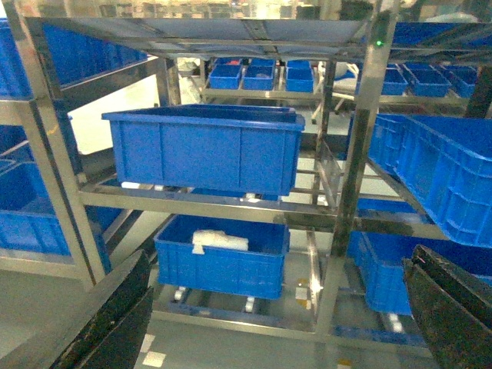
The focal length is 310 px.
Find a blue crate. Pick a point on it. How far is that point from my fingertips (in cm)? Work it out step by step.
Where the fingertips would meet: at (280, 262), depth ~ 10.0 cm
Blue crate: at (251, 273), depth ~ 96.7 cm
Ahead = object depth - fingertip depth = 96.7 - 10.0 = 86.7 cm
Right of the fingertips ~ -1.3 cm
Down from the fingertips ~ 23.1 cm
Distance = sqrt(ahead**2 + right**2 + down**2) = sqrt(86.7**2 + (-1.3)**2 + 23.1**2) = 89.7 cm
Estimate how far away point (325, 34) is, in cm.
64.3
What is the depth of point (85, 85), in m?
0.841
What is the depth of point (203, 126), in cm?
69.0
